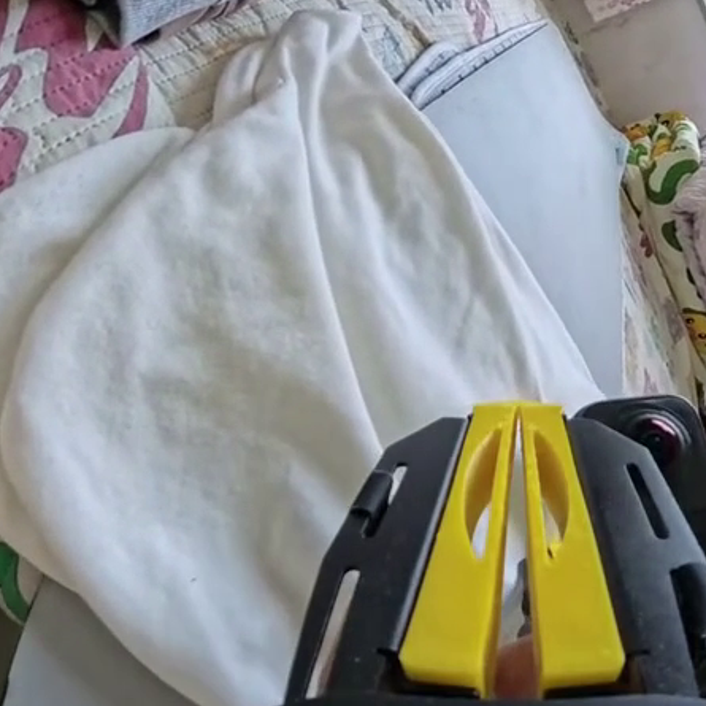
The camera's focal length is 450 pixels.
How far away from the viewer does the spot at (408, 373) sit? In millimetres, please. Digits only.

232

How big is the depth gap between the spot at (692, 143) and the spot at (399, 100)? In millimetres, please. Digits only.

714

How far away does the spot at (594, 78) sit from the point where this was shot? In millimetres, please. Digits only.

1453

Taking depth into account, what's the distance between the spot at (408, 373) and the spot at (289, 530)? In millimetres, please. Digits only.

100

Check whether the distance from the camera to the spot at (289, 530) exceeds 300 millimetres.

No.

